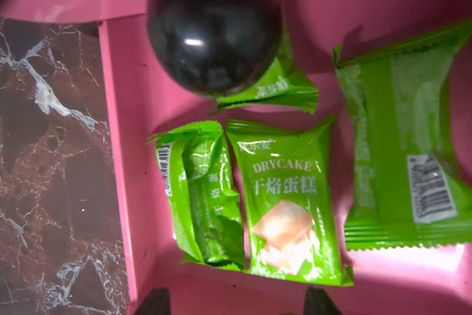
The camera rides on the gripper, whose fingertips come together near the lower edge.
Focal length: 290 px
Q: Along the gripper's pointing direction, would the folded packet near (200, 194) lie beyond a 0.14 m advance?
A: No.
Q: Please state the horizontal and vertical adjustment that aligns the gripper's axis with the open pink plastic drawer near (459, 309). In metres, please. Answer in a sentence.
A: Getting the TCP in line with the open pink plastic drawer near (459, 309) takes 0.098 m right and 0.034 m down.
Q: Is the folded packet near (200, 194) located on the left relative to the gripper in this image?
A: Yes.
